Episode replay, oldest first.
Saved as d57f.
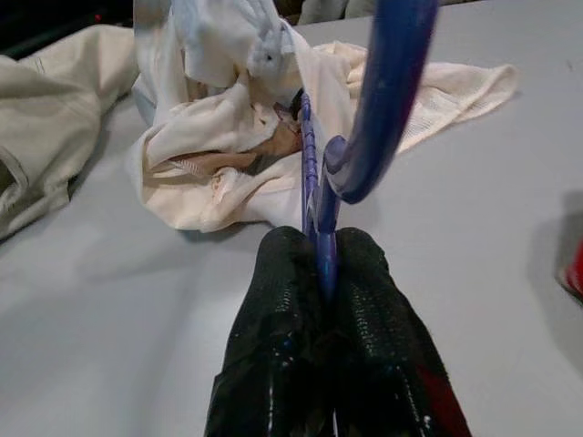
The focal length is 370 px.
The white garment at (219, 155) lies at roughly 25 centimetres from the camera.
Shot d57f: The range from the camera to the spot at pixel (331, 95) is 25 centimetres.
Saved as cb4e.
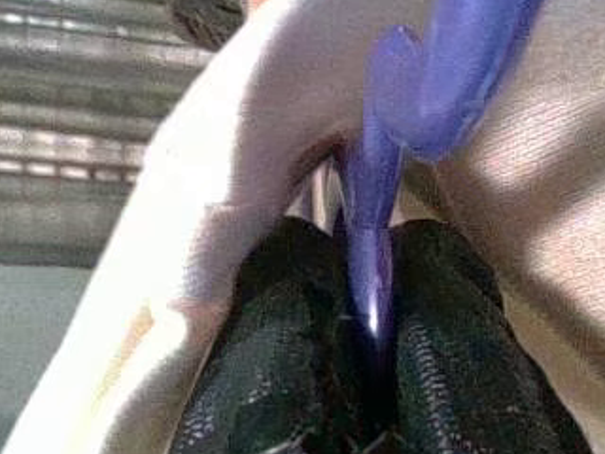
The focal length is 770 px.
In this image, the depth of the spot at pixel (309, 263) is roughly 8 centimetres.
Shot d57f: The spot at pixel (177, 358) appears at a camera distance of 20 centimetres.
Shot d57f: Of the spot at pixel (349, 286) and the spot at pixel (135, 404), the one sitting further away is the spot at pixel (135, 404).
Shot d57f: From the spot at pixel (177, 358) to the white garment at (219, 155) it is 13 centimetres.
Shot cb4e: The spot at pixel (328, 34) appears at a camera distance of 8 centimetres.
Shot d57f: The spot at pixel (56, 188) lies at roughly 34 centimetres from the camera.
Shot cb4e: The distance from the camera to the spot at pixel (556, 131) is 9 centimetres.
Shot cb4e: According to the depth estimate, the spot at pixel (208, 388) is 7 centimetres from the camera.
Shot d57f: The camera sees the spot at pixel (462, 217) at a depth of 23 centimetres.
